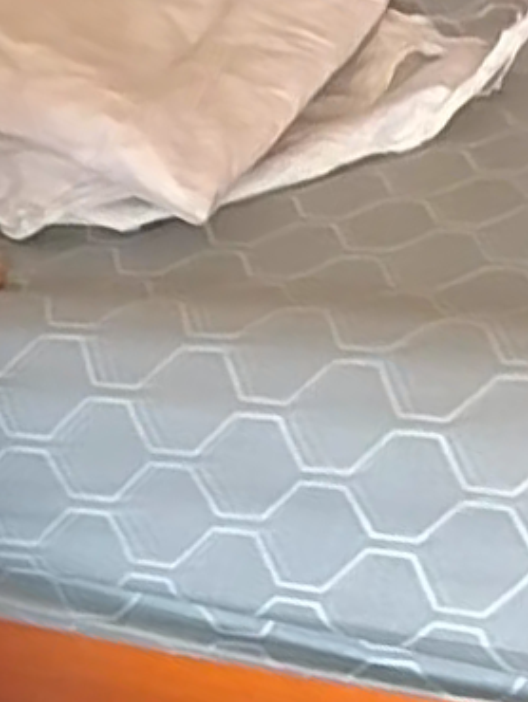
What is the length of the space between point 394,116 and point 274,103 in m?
0.040

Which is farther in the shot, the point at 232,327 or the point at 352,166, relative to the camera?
the point at 352,166

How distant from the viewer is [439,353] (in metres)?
0.321

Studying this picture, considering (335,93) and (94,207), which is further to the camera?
(335,93)

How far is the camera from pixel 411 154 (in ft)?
1.357

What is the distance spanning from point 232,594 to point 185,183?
0.120m

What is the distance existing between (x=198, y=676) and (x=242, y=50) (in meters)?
0.212

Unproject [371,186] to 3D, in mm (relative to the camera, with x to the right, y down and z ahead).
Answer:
(35, -53, 402)

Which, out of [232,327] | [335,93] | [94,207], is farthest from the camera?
[335,93]

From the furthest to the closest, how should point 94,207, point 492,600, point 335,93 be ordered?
point 335,93 → point 94,207 → point 492,600

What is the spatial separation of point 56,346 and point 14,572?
2.82 inches

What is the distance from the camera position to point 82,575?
36.1 cm

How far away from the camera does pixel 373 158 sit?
41.2 cm

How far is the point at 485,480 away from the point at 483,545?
17 millimetres

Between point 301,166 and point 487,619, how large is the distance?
0.550 ft

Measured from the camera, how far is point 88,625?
0.367 meters

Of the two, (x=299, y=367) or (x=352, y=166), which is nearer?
(x=299, y=367)

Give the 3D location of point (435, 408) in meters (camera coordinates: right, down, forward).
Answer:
(0.044, 0.015, 0.314)

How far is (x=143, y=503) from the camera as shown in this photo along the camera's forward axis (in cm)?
34.8

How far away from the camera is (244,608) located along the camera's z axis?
1.119 ft

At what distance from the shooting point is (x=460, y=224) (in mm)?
375

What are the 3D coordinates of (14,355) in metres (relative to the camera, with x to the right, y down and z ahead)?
(-0.072, 0.002, 0.361)

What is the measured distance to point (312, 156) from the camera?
40.9 cm
